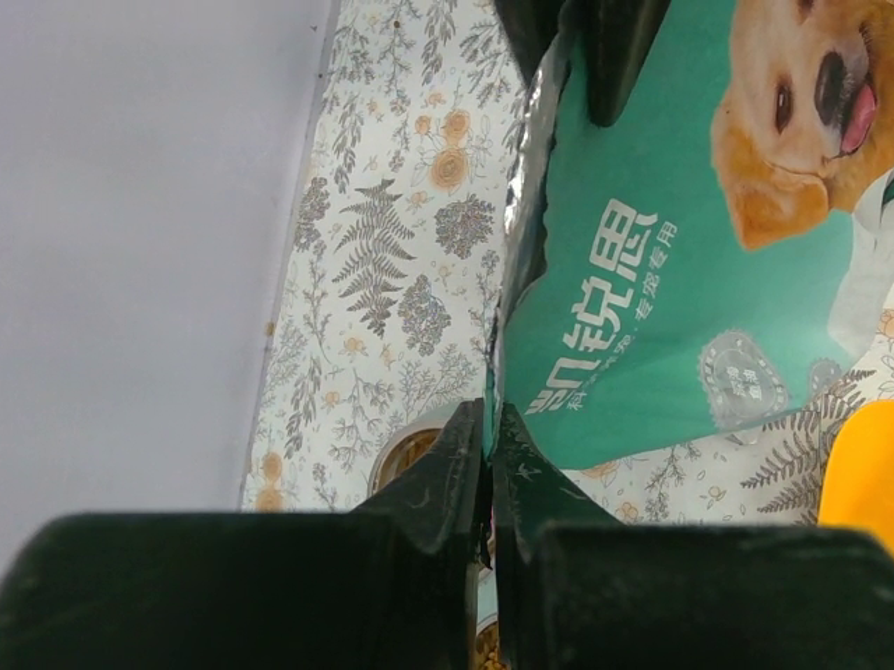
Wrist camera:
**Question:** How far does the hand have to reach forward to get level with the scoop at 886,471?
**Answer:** 8.9 centimeters

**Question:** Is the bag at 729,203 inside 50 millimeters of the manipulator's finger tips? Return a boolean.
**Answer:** false

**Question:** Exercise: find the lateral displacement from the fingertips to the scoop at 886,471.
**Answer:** right by 23.8 centimeters

